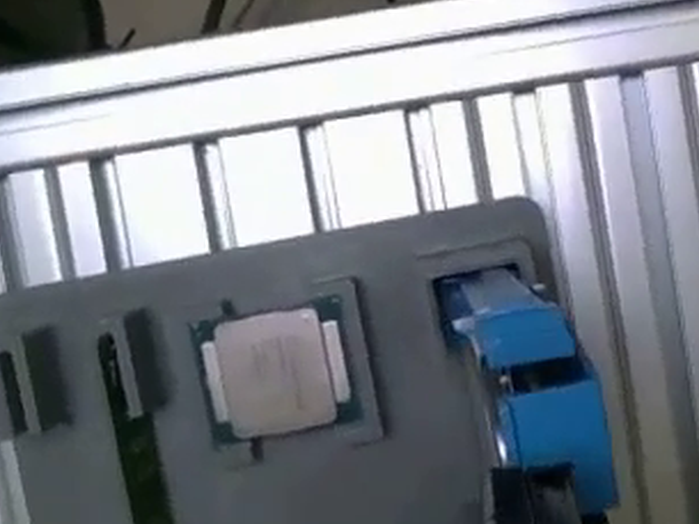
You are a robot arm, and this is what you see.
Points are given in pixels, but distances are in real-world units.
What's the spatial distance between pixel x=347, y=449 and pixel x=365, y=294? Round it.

About 2 inches

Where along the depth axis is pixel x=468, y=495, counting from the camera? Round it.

About 13 inches

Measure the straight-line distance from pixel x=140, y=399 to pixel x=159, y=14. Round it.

About 35 inches

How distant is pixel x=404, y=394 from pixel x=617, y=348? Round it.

About 3 inches

